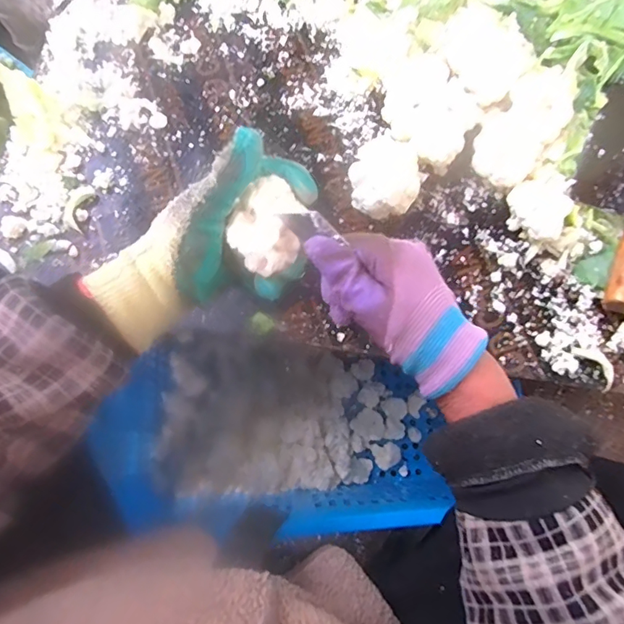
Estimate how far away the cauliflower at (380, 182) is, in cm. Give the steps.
Edge pixels: (384, 135), (384, 219)
Actual size ~ 8.9 cm
Size in pixels = 219 - 135 = 84 px
Focal length ~ 470 px
Depth = focal length * actual size / size in pixels = 470 * 8.9 / 84 = 49.8 cm
